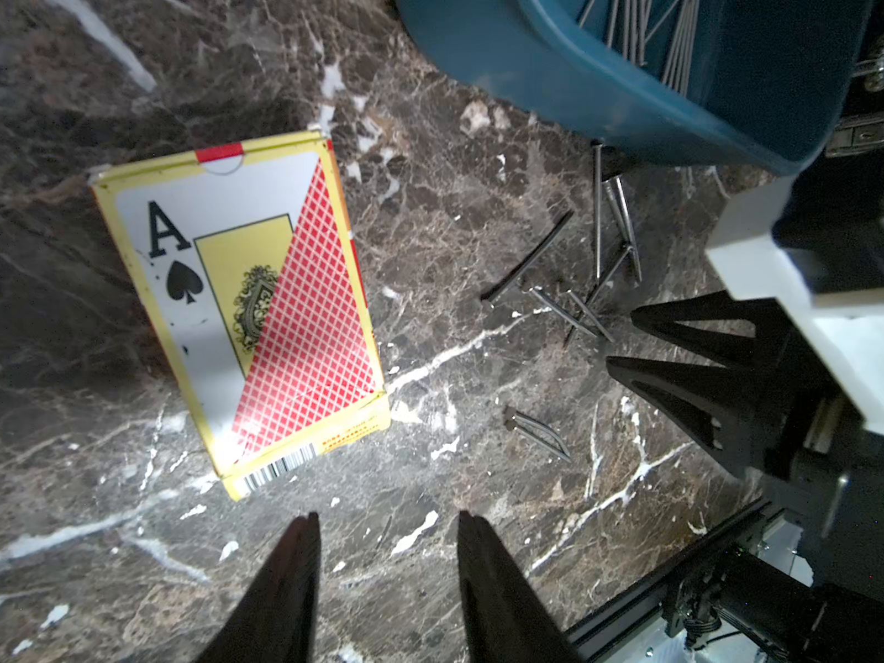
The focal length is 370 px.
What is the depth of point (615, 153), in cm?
21.3
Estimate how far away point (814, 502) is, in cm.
15.2
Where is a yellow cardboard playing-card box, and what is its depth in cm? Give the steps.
Location: (229, 222)
Edge pixels: (204, 149), (335, 447)
Span in pixels = √((335 - 204)² + (447 - 149)²) = 326 px
Real span ≈ 10.2 cm
Depth = focal length × real span / span in pixels = 370 × 10.2 / 326 = 11.6 cm
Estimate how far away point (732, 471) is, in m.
0.191
